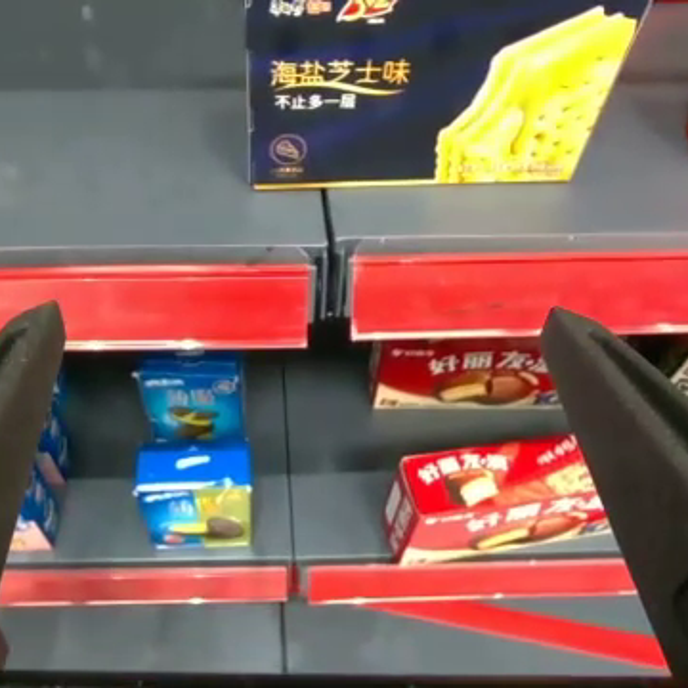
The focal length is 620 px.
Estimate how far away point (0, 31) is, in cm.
40.1
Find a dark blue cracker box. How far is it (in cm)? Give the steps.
Pixel: (195, 478)
Edge pixels: (136, 496), (249, 493)
Size in the image = √((249 − 136)² + (496 − 493)²) = 113 px
Actual size ≈ 9.5 cm
Distance from the camera = focal length × actual size / size in the image = 620 × 9.5 / 113 = 52.1 cm
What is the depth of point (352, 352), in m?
0.74
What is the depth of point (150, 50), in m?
0.39
